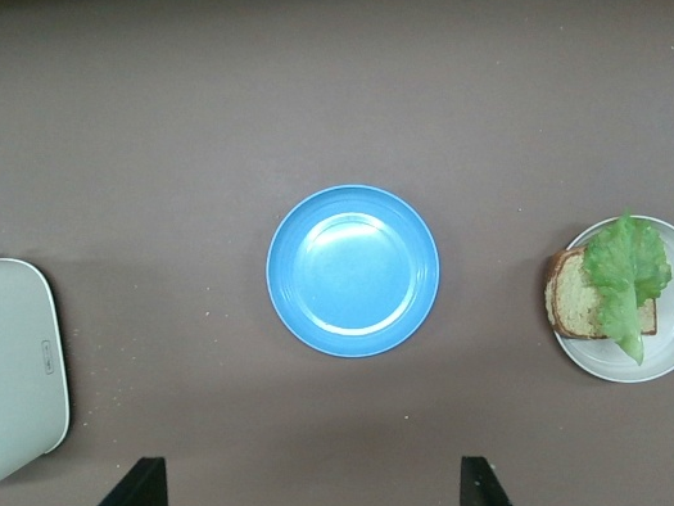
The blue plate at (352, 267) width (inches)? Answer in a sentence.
The real-world width of the blue plate at (352, 267) is close to 8 inches.
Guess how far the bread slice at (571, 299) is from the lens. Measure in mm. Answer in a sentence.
The bread slice at (571, 299) appears at a camera distance of 562 millimeters.
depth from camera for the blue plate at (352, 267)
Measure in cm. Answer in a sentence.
In this image, the depth of the blue plate at (352, 267) is roughly 59 centimeters.
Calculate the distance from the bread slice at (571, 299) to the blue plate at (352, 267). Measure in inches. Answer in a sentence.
Measured in 3D, the distance from the bread slice at (571, 299) to the blue plate at (352, 267) is 10 inches.
